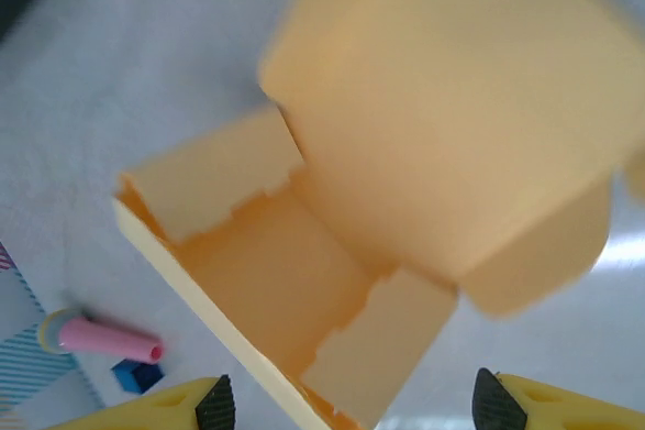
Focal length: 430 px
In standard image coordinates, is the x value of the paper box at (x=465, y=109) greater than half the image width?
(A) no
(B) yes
B
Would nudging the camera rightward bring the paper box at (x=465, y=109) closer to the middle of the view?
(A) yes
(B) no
A
